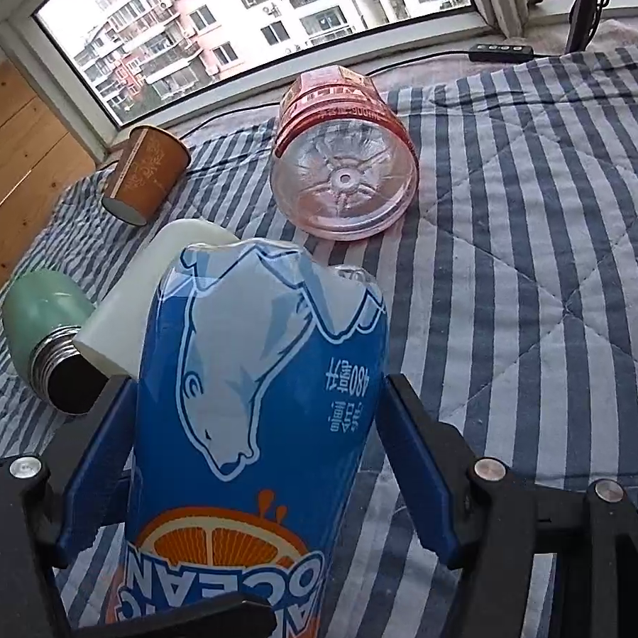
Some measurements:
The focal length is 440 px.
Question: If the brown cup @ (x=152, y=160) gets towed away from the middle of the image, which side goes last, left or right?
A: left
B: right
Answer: B

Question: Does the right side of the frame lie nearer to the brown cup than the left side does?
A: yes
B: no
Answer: B

